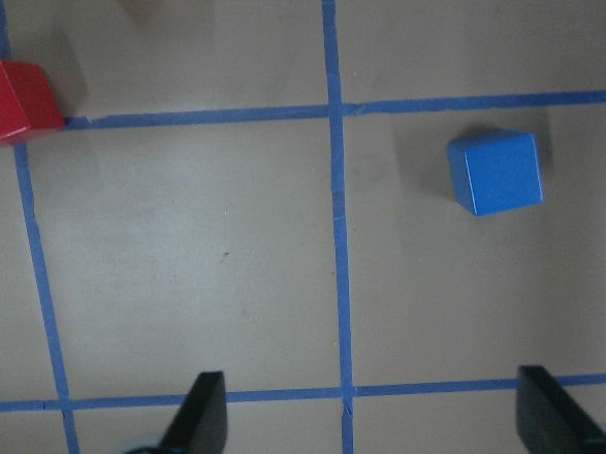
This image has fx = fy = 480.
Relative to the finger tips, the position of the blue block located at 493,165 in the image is higher.
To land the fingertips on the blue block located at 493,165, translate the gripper 0.10 m to the right, 0.07 m up and 0.18 m forward.
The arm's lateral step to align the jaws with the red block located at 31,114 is 0.22 m to the left.
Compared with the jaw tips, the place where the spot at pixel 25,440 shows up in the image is lower.
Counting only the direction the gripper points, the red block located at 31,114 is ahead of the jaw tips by 0.18 m.
